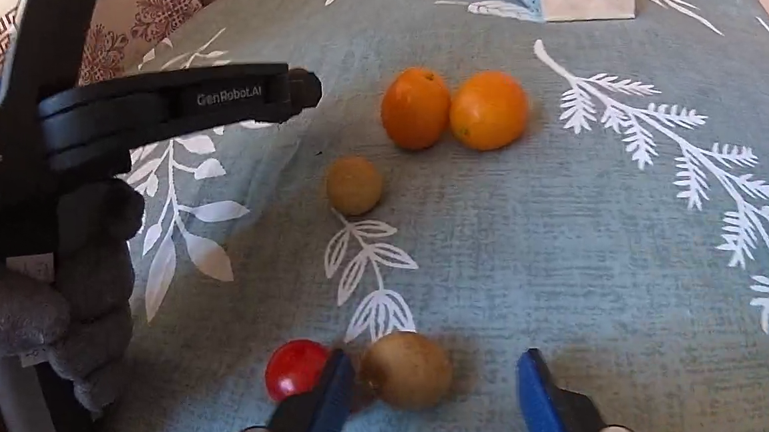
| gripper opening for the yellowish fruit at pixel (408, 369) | 27 millimeters. |
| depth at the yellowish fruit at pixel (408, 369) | 120 millimeters. |
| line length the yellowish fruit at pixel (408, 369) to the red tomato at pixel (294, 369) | 37 millimeters. |
